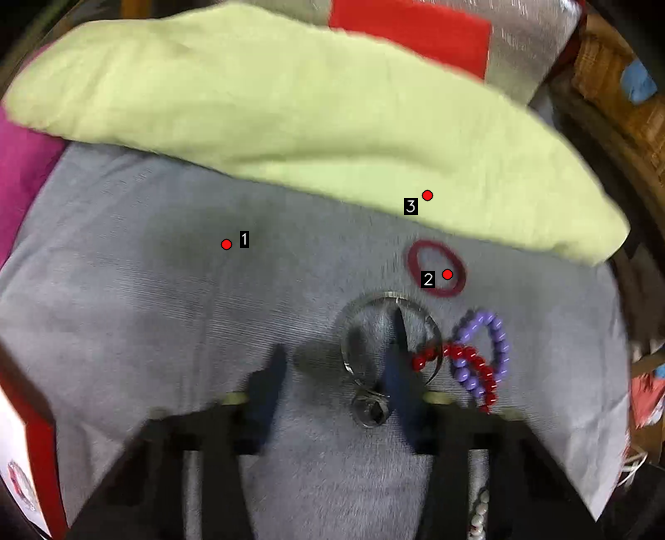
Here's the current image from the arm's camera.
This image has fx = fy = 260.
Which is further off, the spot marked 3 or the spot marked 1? Between the spot marked 1 and the spot marked 3, the one that lies farther from the camera is the spot marked 3.
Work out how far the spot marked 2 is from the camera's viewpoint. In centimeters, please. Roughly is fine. The spot marked 2 appears at a camera distance of 18 cm.
